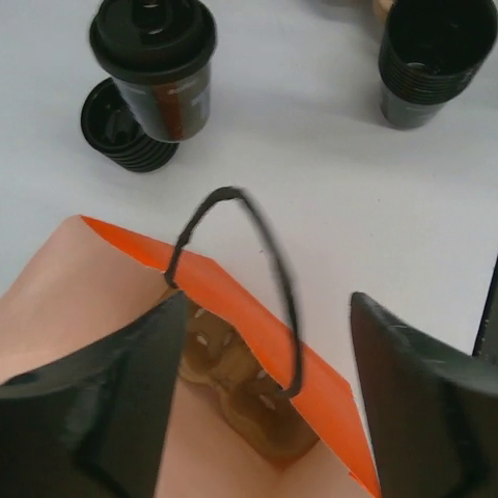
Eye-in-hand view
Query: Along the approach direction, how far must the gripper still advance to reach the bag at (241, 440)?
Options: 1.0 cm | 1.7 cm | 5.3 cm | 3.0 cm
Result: 3.0 cm
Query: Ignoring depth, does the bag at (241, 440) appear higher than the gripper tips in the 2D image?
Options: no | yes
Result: no
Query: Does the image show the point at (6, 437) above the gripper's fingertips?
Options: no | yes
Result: no
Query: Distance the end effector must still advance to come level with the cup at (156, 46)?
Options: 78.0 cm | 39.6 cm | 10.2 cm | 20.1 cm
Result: 20.1 cm
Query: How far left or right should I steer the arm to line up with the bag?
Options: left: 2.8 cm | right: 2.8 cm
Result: left: 2.8 cm
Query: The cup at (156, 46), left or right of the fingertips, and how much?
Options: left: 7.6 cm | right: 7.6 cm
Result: left: 7.6 cm
